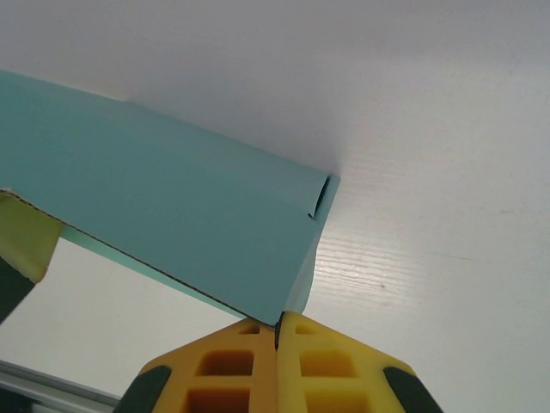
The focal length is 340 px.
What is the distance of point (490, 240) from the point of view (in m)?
0.193

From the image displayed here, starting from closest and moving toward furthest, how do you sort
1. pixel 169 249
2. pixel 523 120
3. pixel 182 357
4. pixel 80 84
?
pixel 182 357, pixel 169 249, pixel 523 120, pixel 80 84

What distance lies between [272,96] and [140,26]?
9.3 centimetres

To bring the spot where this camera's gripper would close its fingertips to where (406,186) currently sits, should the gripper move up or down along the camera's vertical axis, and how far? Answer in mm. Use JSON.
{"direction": "up", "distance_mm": 47}

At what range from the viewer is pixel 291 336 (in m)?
0.076

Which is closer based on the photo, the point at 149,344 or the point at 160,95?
the point at 160,95

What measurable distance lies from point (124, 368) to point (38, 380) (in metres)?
0.117

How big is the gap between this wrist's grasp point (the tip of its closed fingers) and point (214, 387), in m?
0.037

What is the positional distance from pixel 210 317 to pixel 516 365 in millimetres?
210

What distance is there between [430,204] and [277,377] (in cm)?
16.4

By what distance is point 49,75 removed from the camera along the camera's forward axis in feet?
0.747

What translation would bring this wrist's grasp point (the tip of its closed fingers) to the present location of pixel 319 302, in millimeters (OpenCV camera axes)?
(28, 31, 139)

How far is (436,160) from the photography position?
0.187 metres

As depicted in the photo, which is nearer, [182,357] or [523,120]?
[182,357]

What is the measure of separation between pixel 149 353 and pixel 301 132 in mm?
229

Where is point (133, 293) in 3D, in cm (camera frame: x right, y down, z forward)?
(-11.6, 7.1, 27.1)

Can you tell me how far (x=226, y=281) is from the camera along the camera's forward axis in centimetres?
8.7

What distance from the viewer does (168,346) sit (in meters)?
0.281

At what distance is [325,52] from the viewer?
0.183m

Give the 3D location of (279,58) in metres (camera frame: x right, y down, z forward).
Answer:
(0.002, -0.083, 0.190)

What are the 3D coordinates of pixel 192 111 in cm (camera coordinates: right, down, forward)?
(-5.4, -6.0, 21.2)

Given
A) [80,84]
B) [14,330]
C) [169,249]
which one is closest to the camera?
[169,249]

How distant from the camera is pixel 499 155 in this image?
0.585 feet

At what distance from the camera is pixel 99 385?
0.319 meters

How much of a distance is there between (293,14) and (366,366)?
0.178m

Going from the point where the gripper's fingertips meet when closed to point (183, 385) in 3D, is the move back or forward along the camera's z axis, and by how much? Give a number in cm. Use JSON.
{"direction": "back", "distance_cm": 3.5}

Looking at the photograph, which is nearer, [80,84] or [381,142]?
[381,142]
